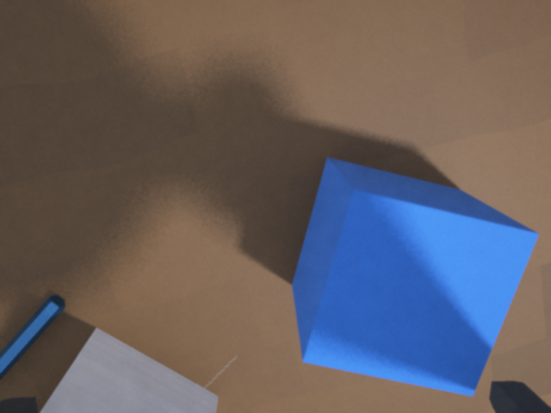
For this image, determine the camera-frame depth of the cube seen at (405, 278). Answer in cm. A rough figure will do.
9 centimeters.
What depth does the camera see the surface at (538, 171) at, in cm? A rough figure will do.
13 centimeters.
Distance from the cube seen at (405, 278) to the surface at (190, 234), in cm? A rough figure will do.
6 centimeters.
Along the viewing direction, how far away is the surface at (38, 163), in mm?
124 millimeters.
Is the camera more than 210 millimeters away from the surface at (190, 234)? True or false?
False.
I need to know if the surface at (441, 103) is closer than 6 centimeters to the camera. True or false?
False.
